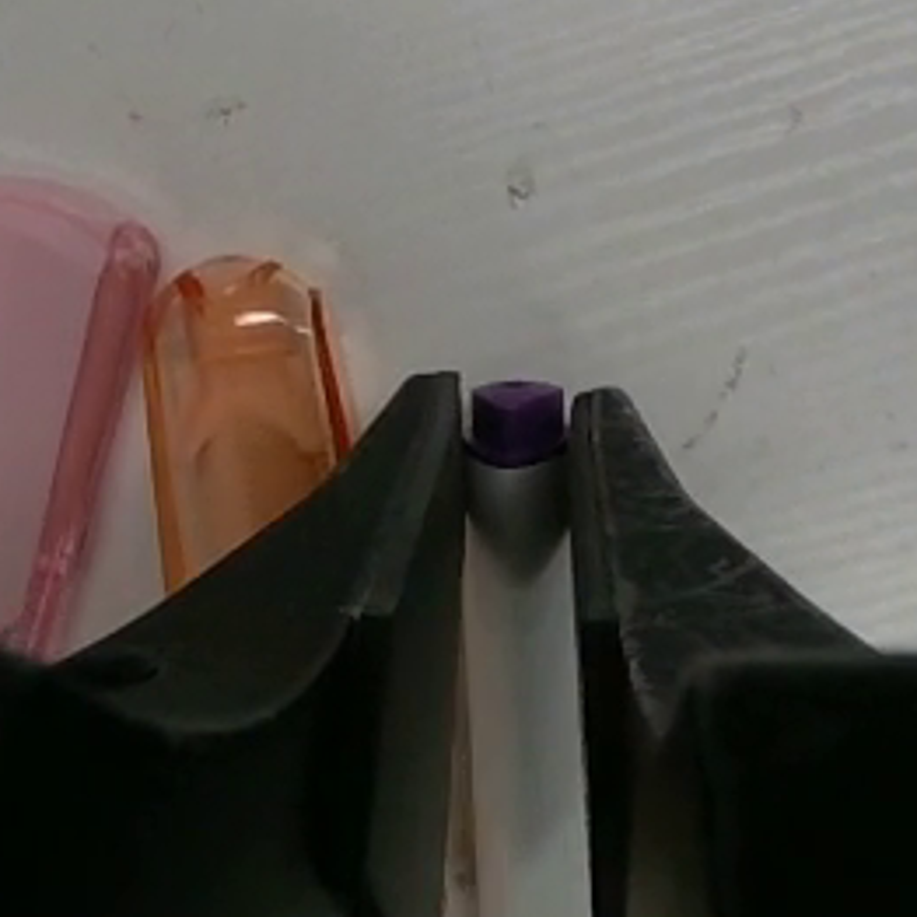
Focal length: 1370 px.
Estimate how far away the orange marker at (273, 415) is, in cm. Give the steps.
True span ≈ 2.2 cm
Edge pixels: (148, 428), (346, 408)
Apparent span = √((346 − 148)² + (428 − 408)²) = 199 px
Distance = focal length × true span ÷ apparent span = 1370 × 2.2 ÷ 199 = 15.1 cm
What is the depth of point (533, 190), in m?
0.159
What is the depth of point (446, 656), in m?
0.117
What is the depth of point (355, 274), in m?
0.159
